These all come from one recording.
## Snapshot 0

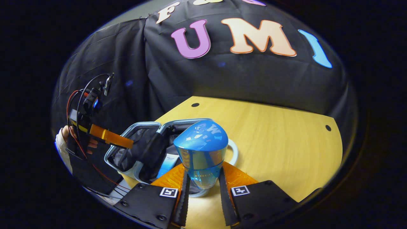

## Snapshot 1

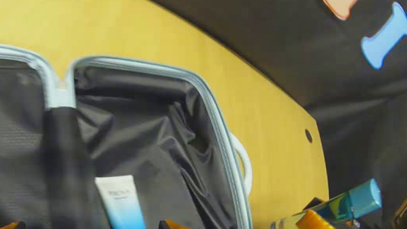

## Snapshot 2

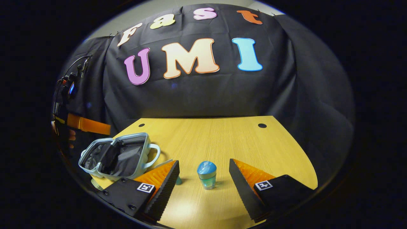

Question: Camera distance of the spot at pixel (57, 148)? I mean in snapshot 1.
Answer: The depth is 18.2 cm.

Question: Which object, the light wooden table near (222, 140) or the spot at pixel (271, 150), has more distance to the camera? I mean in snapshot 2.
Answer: the light wooden table near (222, 140)

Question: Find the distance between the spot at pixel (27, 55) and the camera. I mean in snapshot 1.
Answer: I'd estimate 20.6 cm.

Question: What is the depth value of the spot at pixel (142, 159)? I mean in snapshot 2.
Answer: Around 30.8 cm.

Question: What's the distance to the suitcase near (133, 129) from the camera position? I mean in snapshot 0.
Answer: About 43.2 cm from the camera.

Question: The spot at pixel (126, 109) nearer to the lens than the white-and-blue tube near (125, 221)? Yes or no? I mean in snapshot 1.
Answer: No.

